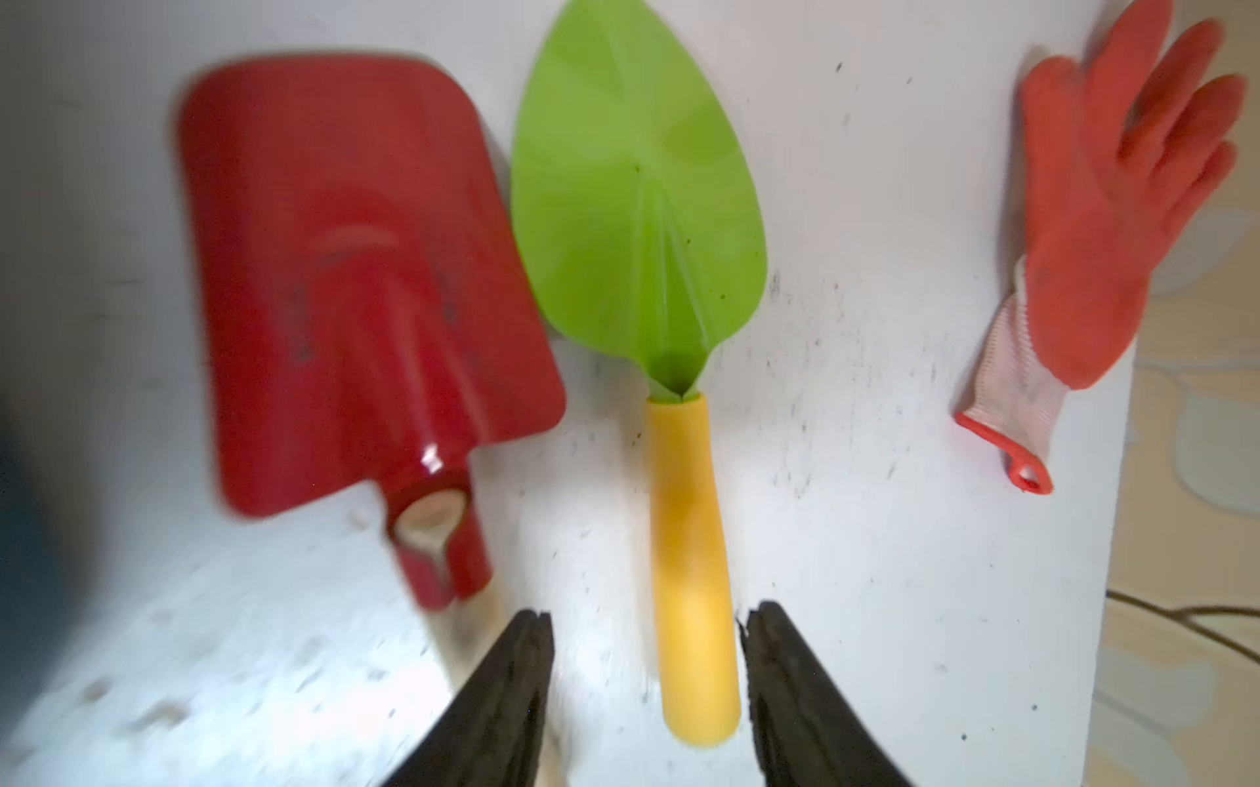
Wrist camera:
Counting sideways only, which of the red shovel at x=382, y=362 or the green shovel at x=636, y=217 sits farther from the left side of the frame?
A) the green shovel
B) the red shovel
A)
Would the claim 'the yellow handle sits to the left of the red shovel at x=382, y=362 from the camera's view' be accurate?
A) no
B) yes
A)
